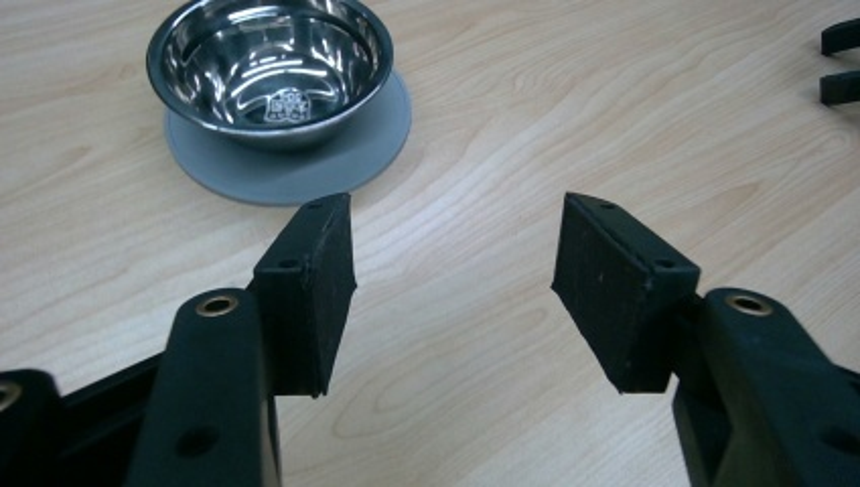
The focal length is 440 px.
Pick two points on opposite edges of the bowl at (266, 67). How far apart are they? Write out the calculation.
True size ≈ 12.6 cm
Opposite edges: (149, 75), (388, 75)
Apparent size = 388 − 149 = 239 px
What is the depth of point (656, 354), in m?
0.08
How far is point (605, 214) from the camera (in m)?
0.10
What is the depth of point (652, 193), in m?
0.29
